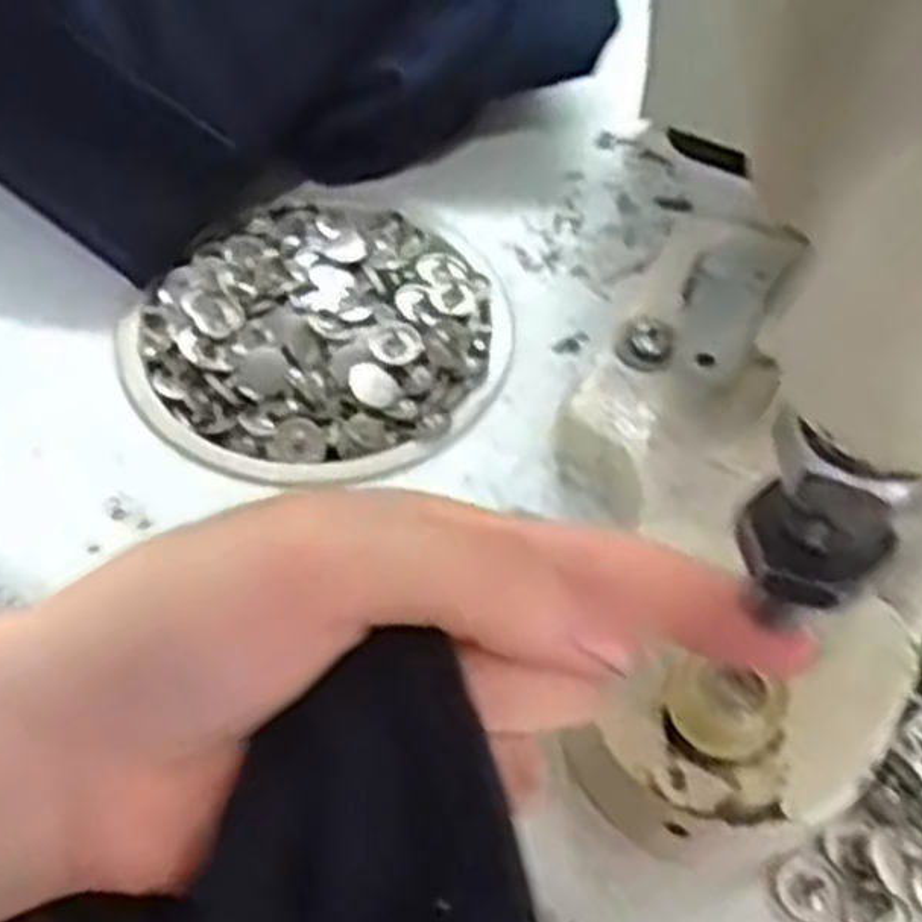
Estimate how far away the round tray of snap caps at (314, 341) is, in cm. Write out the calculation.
Edge pixels: (114, 341), (513, 341)
Real size ~ 12.3 cm
Size in pixels = 513 - 114 = 399 px
Focal length ~ 1190 px
Distance = focal length * real size / size in pixels = 1190 * 12.3 / 399 = 36.7 cm
